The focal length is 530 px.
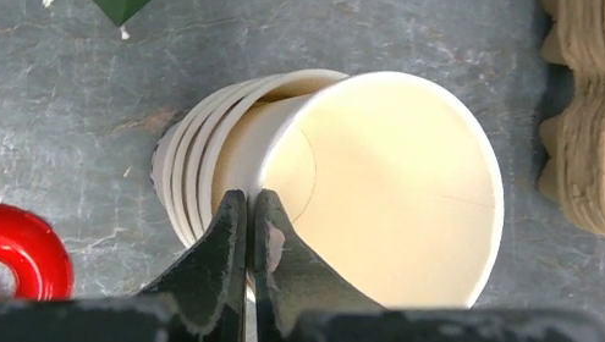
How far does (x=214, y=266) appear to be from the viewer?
92mm

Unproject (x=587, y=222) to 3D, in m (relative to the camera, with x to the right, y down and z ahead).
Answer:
(0.197, 0.036, 0.387)

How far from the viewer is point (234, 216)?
120 mm

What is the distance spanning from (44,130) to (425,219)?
0.228 m

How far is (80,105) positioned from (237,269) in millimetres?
256

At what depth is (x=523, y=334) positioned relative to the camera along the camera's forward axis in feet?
0.113

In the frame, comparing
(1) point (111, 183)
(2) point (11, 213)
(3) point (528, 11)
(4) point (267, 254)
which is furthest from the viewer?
(3) point (528, 11)

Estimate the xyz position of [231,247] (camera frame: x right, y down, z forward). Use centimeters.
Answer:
(-1.4, 1.5, 10.2)

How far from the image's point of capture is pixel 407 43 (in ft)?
1.282

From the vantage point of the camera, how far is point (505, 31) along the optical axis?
0.423m

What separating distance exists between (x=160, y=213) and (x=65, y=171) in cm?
6.3

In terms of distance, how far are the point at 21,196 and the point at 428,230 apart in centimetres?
23.5

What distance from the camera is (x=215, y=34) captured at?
33.7 cm

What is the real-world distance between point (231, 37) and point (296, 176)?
0.486ft

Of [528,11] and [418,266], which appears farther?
[528,11]

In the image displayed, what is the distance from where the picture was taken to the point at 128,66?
1.042 feet

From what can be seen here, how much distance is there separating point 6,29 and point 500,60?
35.4 cm

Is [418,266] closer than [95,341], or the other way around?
[95,341]

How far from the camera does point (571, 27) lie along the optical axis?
14.93 inches

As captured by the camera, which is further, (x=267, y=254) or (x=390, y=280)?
(x=390, y=280)

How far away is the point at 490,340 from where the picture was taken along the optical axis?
3.4 cm

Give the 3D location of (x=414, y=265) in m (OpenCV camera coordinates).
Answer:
(0.039, 0.033, 0.193)

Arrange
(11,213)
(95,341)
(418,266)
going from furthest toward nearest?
1. (11,213)
2. (418,266)
3. (95,341)
